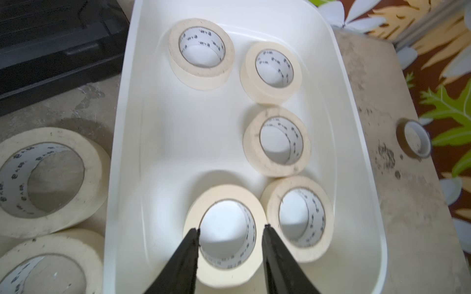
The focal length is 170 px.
the art tape seen at 276,169 grasp width (centimeters) = 11.7
the art tape seen at 276,169 camera distance (centimeters) = 26.1
